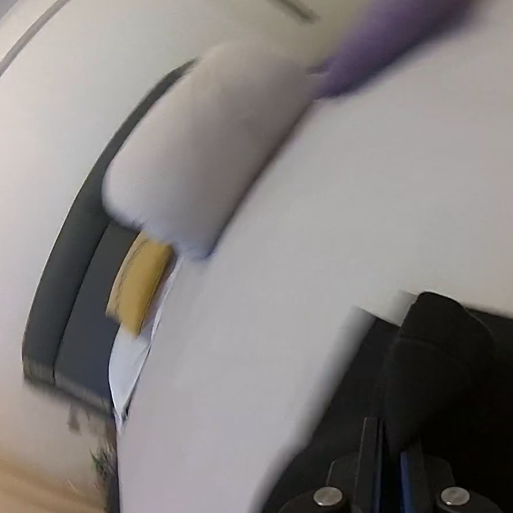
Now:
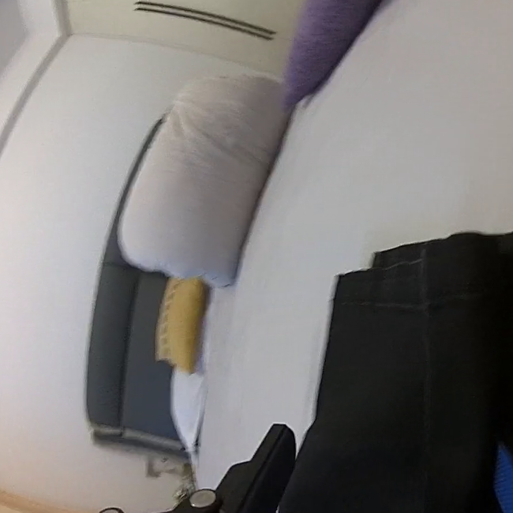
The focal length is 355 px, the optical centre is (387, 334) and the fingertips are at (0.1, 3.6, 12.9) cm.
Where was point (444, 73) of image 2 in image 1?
[509, 136]
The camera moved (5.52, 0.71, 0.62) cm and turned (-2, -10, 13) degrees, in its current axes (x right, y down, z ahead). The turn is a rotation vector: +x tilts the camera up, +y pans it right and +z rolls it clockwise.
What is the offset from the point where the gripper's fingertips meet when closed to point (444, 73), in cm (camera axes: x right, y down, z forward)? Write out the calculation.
Same point in image 1: (509, 136)
Lens distortion: significant, but it mostly cancels in the depth
Corrected for the turn = (509, 136) rotated by (2, 10, -13) degrees = (531, 73)
Disparity in x = 531 − 444 = 87 px
Pixels from centre = 531 − 387 = 144 px
Depth = (focal length × move right − pixels from centre × move ahead) / disparity = (355 × 5.52 − 144 × 0.62) / 87 = (1959.6 − 89.28) / 87 = 1870.32 / 87 = 21.5 cm
Right of the camera ≈ 4.3 cm
Down from the camera ≈ -20.0 cm
Offset = (right, down, depth) − fingertips = (4.3, -20.0, 21.5) − (0.1, 3.6, 12.9) = (4.2, -23.6, 8.6) cm
Would closing now pinch that exact spot? no
